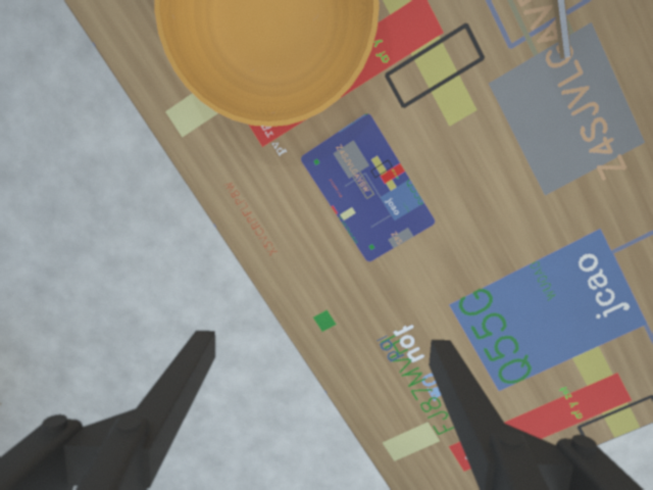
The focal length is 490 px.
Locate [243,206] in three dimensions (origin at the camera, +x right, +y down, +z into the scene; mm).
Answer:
(-57, -26, 337)

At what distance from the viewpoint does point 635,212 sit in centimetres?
31.8

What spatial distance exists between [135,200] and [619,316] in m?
0.986

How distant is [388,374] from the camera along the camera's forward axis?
0.363 m

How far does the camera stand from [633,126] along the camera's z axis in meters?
0.304

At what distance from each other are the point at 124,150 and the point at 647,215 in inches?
39.19

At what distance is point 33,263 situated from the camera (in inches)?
45.19

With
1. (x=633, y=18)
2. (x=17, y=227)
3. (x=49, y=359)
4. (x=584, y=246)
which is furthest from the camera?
(x=49, y=359)

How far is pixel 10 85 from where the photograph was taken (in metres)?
1.037

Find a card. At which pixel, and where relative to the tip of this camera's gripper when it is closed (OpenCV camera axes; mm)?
[367, 188], offset (29, -70, 171)

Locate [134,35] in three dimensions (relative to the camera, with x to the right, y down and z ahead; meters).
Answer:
(-0.122, -0.133, 0.312)

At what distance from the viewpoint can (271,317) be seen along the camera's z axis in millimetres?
1138

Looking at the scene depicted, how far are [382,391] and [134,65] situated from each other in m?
0.284

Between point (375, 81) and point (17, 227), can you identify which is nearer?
point (375, 81)

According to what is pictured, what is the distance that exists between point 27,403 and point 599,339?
1367mm

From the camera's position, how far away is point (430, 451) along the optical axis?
379 mm

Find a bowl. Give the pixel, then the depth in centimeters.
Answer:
(267, 53), 30.5 centimeters

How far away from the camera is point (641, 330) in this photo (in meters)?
0.339

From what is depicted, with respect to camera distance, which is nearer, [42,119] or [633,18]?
[633,18]

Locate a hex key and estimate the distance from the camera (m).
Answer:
(562, 29), 0.287 m
